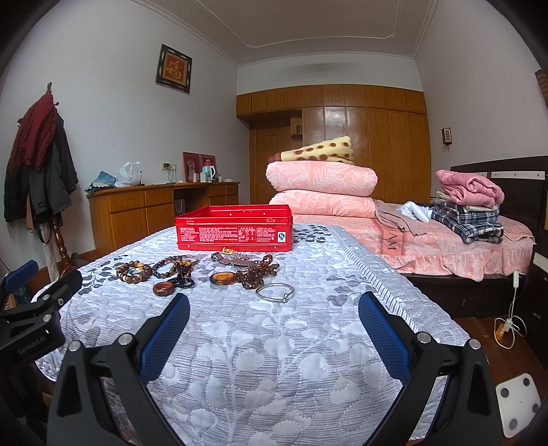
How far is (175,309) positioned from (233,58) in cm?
474.9

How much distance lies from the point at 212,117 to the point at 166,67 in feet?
4.227

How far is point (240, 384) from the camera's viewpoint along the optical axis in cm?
11.8

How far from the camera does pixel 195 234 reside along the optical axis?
405 mm

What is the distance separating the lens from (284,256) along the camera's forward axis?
0.375m

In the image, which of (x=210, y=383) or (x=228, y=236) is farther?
(x=228, y=236)

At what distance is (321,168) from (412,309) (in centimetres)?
103.7

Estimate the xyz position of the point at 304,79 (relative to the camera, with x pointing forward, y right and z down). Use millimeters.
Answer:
(3156, 571, -2887)

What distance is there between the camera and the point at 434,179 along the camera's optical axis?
8.714 feet

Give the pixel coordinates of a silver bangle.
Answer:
(275, 292)

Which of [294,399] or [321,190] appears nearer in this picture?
[294,399]

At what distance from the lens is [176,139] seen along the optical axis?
94.20 inches

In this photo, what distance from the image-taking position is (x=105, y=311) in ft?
0.557

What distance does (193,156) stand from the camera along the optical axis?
108.61 inches

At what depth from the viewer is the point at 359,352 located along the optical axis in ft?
0.451

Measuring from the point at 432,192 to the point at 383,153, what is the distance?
1.080 metres

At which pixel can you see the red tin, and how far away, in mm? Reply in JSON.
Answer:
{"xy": [235, 228], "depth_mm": 398}

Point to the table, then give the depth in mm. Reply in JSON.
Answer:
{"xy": [274, 343], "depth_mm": 154}

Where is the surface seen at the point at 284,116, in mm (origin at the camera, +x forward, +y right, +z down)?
(3723, 203, -2326)

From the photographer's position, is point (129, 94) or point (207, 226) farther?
point (129, 94)
